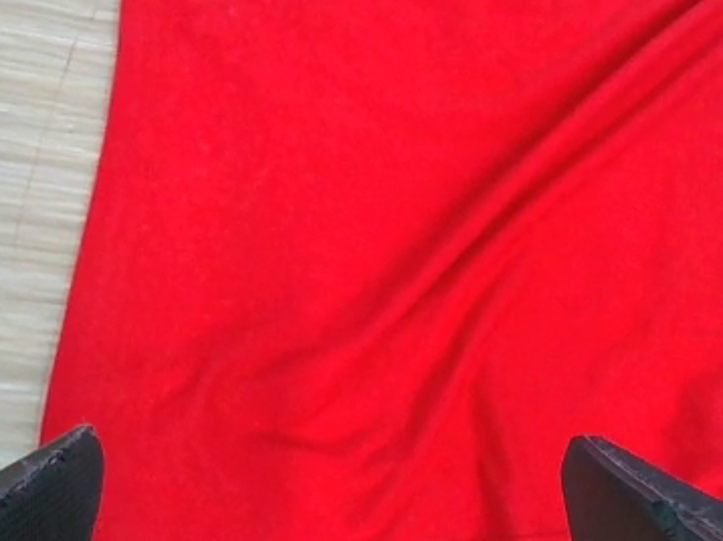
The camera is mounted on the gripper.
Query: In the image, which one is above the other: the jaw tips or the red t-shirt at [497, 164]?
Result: The red t-shirt at [497, 164].
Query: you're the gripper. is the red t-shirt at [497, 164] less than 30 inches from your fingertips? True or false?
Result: True.
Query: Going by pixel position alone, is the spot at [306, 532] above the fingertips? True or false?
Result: False.
